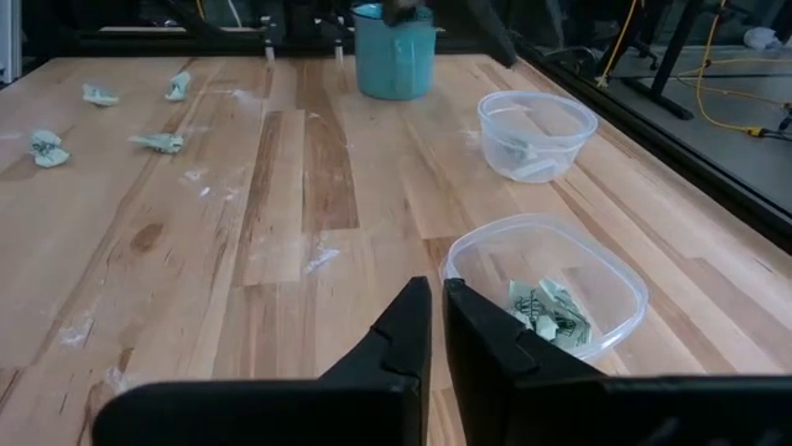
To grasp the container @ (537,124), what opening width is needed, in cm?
roughly 8.5 centimetres
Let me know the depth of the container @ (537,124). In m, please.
roughly 0.401 metres
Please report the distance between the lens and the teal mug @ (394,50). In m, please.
roughly 0.464 metres
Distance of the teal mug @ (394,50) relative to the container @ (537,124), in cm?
roughly 18.9 centimetres
